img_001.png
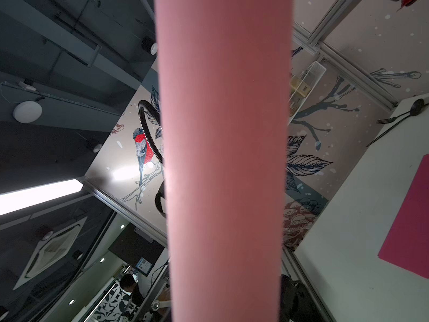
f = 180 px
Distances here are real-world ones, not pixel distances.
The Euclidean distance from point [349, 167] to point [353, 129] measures 6 inches.
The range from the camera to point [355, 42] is 25 inches.
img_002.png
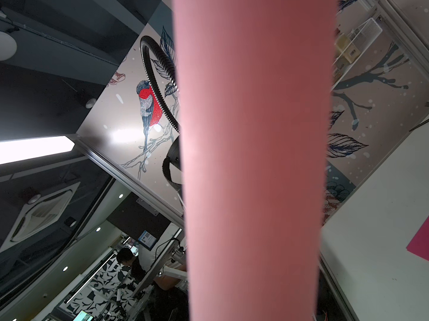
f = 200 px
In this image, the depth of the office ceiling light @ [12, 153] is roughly 24 inches.
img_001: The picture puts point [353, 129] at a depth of 30 inches.
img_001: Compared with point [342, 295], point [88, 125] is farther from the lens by 94 inches.
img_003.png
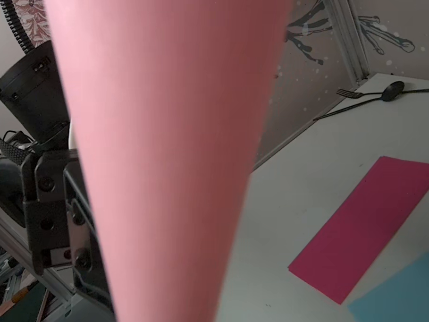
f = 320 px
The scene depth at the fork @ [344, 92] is 36 inches.
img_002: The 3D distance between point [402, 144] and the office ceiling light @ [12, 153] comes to 46 inches.
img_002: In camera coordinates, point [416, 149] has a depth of 22 inches.
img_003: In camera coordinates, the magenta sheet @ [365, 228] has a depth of 24 inches.
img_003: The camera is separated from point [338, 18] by 36 inches.
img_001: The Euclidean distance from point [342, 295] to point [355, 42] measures 31 inches.
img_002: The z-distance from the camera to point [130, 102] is 32 inches.
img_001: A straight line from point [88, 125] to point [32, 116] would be 36 inches long.
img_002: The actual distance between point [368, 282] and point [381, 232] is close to 5 inches.
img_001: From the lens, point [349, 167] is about 31 inches away.
